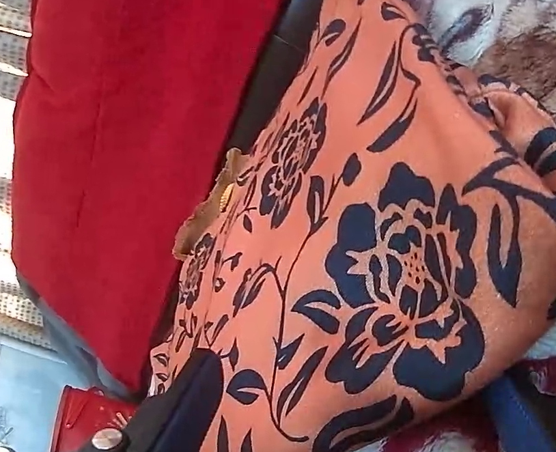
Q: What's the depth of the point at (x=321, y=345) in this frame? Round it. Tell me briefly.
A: 0.14 m or so.
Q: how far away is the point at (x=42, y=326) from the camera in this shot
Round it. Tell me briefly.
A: The camera is 1.43 m from the point at (x=42, y=326).
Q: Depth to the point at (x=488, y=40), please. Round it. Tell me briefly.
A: Looks like 0.15 m.
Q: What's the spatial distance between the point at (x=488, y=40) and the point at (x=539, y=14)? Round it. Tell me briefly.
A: They're about 0.03 m apart.
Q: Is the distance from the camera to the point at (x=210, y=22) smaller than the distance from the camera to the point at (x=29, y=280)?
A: yes
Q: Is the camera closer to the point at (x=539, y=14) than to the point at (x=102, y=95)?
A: yes
